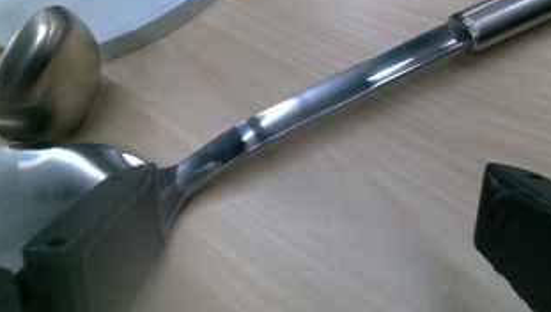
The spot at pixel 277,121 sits 6.6 in from the camera.
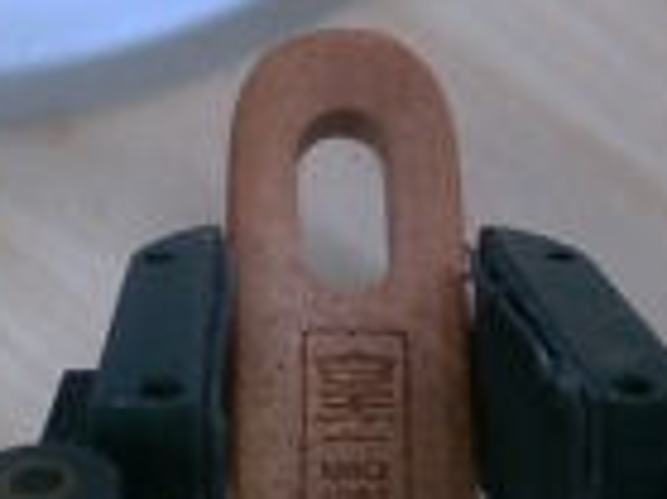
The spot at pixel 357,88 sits 3.9 in from the camera.
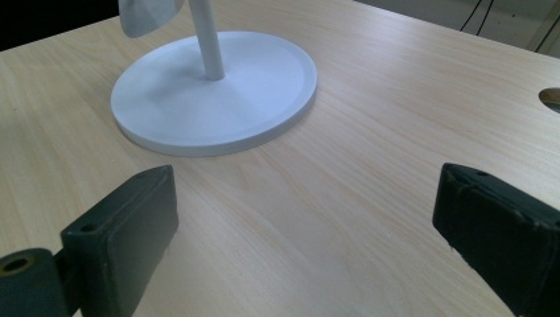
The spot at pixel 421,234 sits 7.2 in from the camera.
